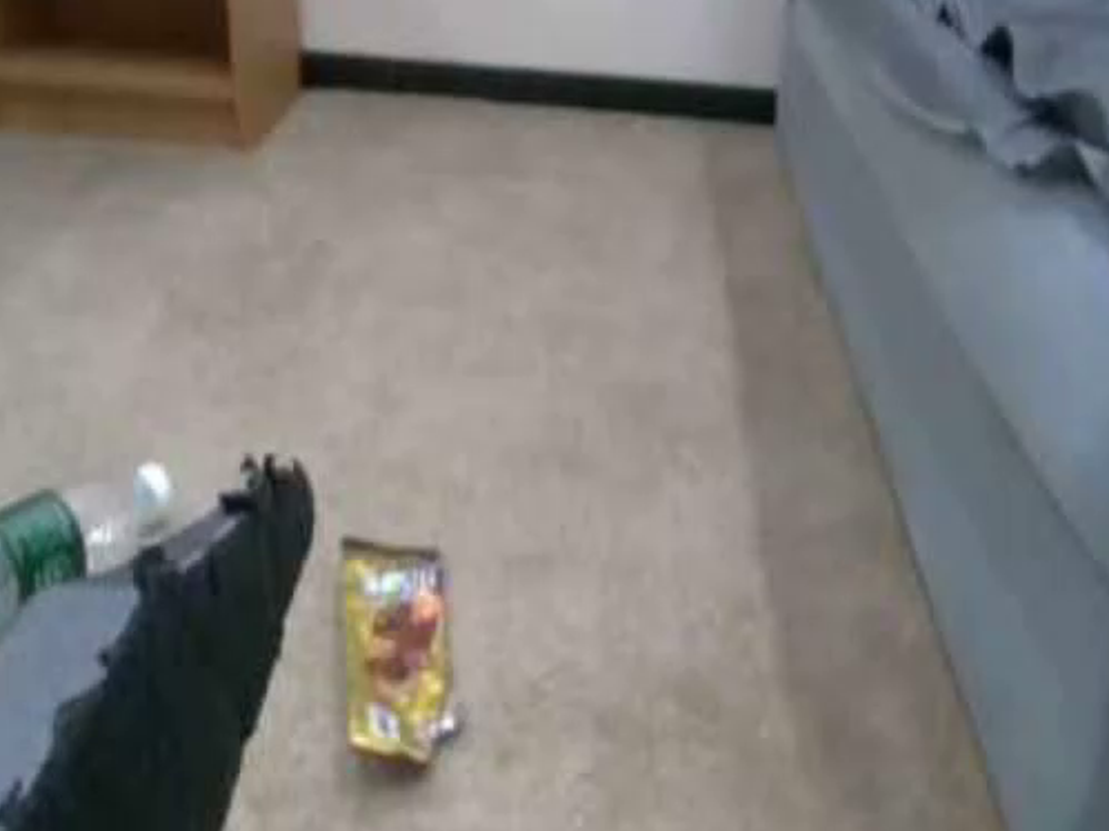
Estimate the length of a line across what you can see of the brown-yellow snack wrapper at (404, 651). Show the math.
Physical size ≈ 7.2 cm
Opposite edges: (344, 654), (451, 649)
Apparent size = √((451 - 344)² + (654 - 649)²) = 107 px
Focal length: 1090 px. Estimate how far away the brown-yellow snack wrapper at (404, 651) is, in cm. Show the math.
Distance from the camera = focal length · physical size / apparent size = 1090 · 7.2 / 107 = 73.3 cm
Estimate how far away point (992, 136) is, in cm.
67.2
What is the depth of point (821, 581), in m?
0.89
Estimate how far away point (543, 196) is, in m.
1.53
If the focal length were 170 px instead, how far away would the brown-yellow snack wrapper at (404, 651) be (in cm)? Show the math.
Distance from the camera = focal length · physical size / apparent size = 170 · 7.2 / 107 = 11.4 cm
